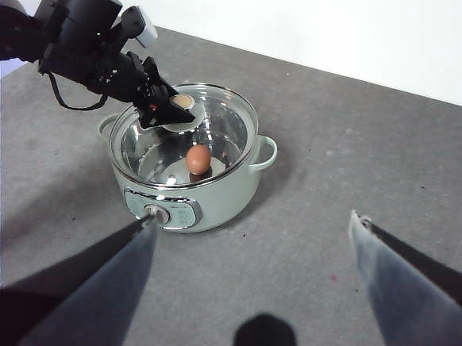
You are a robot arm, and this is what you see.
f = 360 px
**how far is the pot at (187, 202) in front of gripper along the direction its pointing
I need it in mm.**
338 millimetres or so.

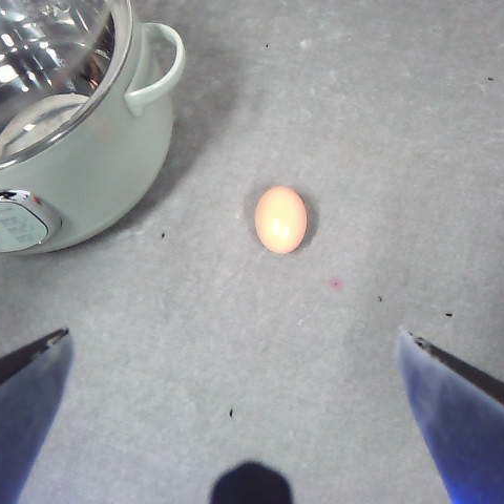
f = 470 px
**how far is the egg at (280, 219) in front of gripper along the direction its pointing
I need it in mm.**
245 millimetres or so.

